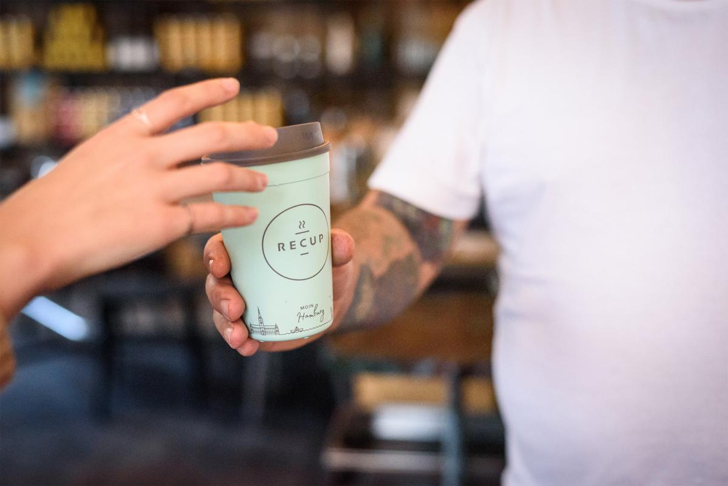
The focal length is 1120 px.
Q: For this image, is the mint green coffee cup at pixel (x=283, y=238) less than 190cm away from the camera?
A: yes
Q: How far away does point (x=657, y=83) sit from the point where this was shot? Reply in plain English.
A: Estimated at 99.0cm.
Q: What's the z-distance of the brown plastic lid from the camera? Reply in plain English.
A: The brown plastic lid sits about 80.5cm away.
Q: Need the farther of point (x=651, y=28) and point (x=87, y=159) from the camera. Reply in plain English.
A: Point (x=651, y=28) sits farther back.
